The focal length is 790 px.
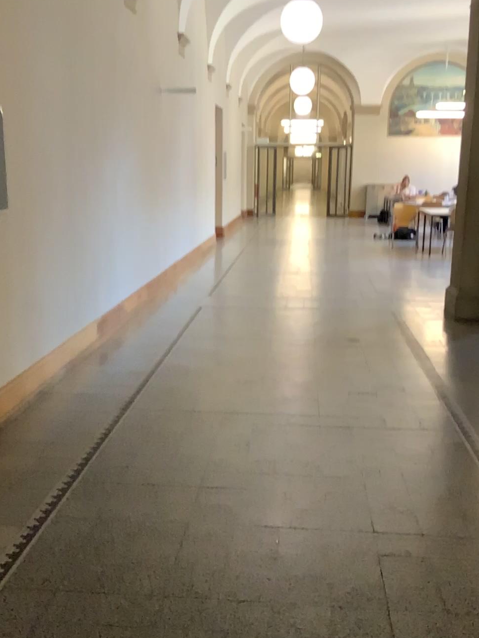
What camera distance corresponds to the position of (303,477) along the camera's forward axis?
4.01m

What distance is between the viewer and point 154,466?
4.12m

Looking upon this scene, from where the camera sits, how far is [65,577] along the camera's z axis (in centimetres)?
297

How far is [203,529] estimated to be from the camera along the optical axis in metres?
3.41

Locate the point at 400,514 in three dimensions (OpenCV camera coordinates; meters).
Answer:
(0.73, 0.89, 3.58)

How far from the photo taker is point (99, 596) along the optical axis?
284cm

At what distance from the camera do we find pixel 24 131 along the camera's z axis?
4.98 meters

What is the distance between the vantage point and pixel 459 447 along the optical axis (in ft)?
14.6

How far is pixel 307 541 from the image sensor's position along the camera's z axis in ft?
10.9

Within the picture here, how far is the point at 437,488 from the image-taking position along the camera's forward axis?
3880mm
